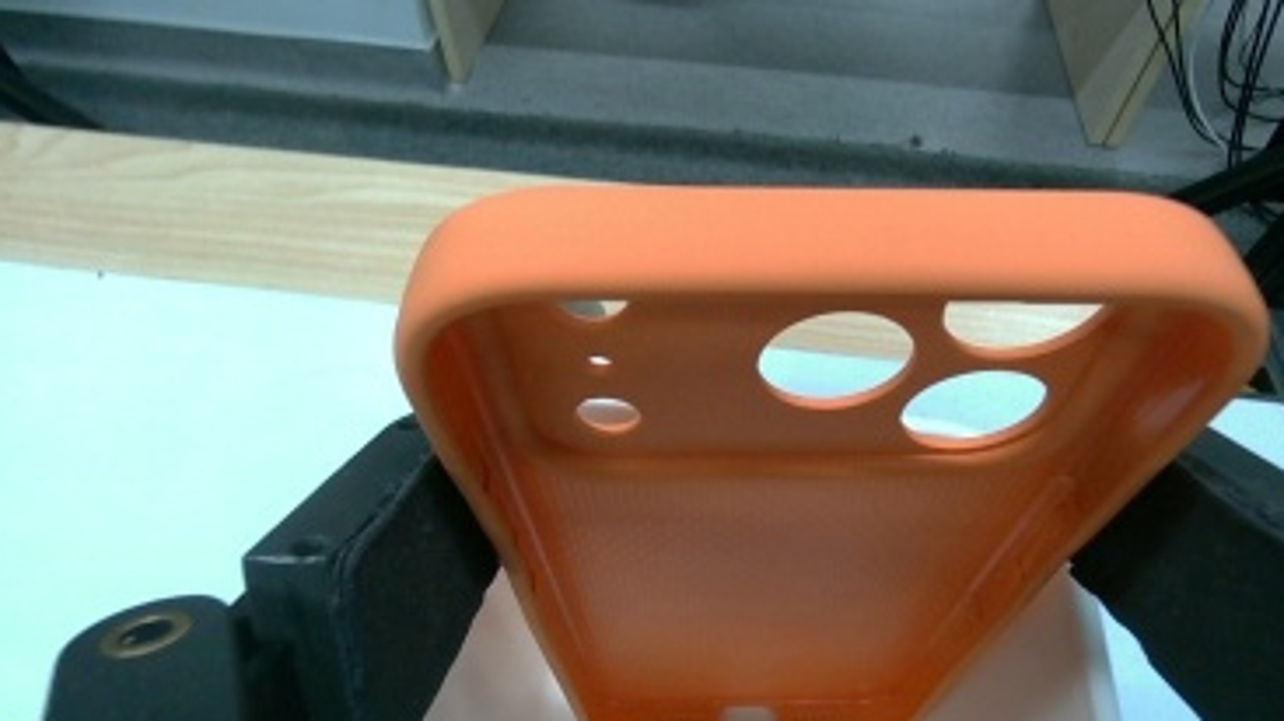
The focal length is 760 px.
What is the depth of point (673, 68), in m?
1.427
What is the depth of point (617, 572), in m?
0.105
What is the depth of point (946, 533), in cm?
9.5
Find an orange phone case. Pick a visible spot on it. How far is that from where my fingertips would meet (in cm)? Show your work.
Where the fingertips would meet: at (779, 435), depth: about 11.2 cm
Orange phone case: at (774, 551), depth: about 9.9 cm
Forward = object depth - fingertip depth = 9.9 - 11.2 = -1.3 cm
Right of the fingertips: about -0.2 cm
Down from the fingertips: about 1.4 cm
Straight-line distance = sqrt(forward^2 + right^2 + down^2) = sqrt((-1.3)^2 + (-0.2)^2 + 1.4^2) = 1.9 cm
